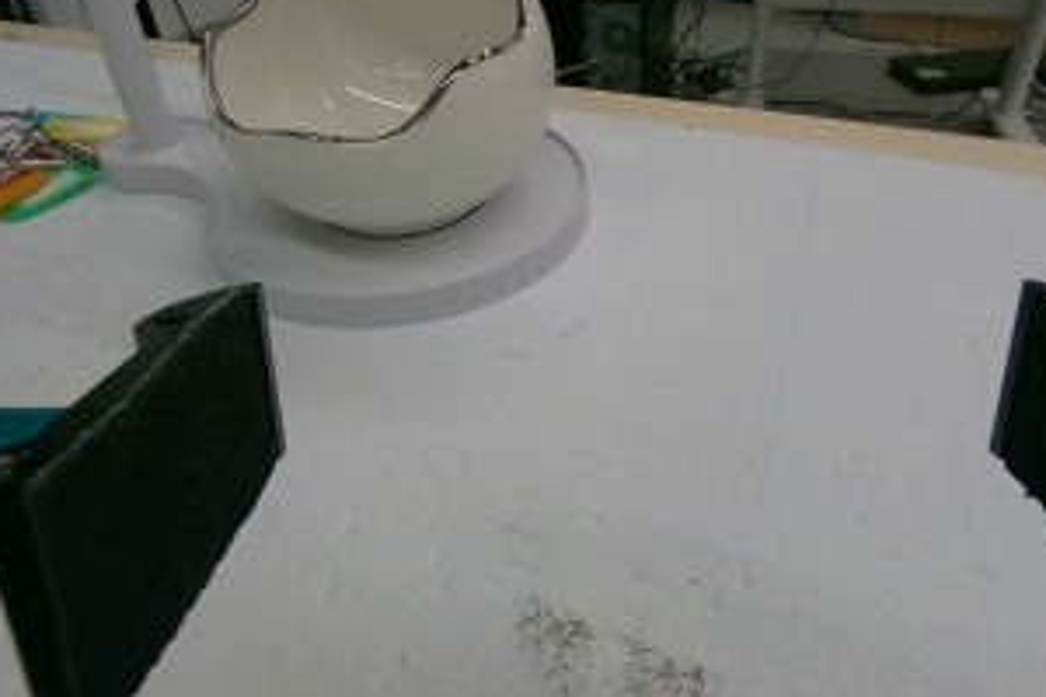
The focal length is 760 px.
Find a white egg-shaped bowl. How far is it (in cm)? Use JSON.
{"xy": [378, 64], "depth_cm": 32.5}
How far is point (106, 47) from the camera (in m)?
0.35
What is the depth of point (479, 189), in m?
0.28
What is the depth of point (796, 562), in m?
0.19
